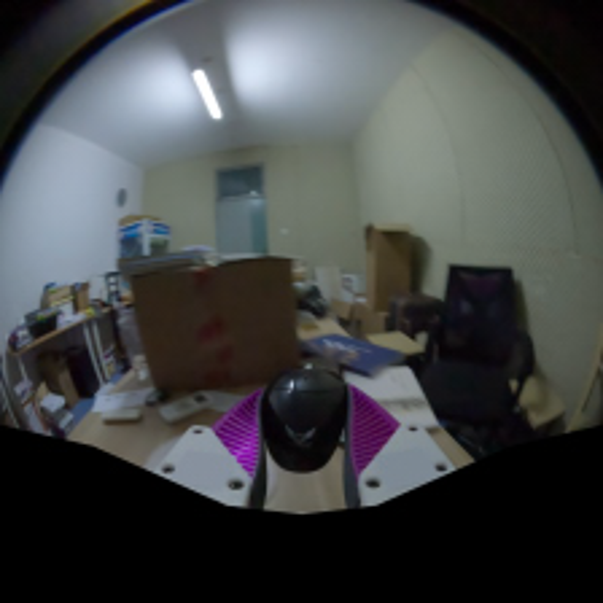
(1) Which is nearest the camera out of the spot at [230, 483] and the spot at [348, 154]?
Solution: the spot at [230, 483]
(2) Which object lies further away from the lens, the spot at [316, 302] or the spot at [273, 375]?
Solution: the spot at [316, 302]
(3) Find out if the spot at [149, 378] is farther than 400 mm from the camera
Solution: yes
